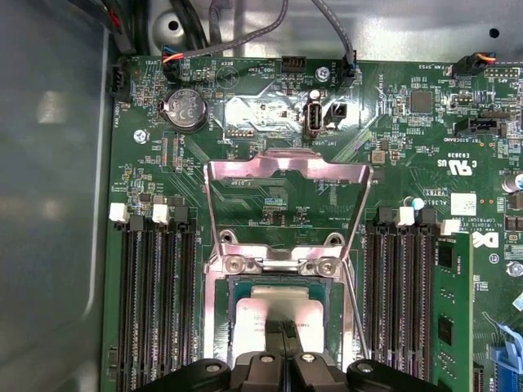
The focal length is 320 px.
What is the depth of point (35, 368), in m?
0.12
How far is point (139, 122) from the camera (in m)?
0.17
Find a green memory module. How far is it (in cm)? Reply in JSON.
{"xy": [453, 309], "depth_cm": 14.3}
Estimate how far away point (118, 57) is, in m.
0.17
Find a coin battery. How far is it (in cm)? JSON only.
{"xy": [185, 108], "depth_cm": 16.5}
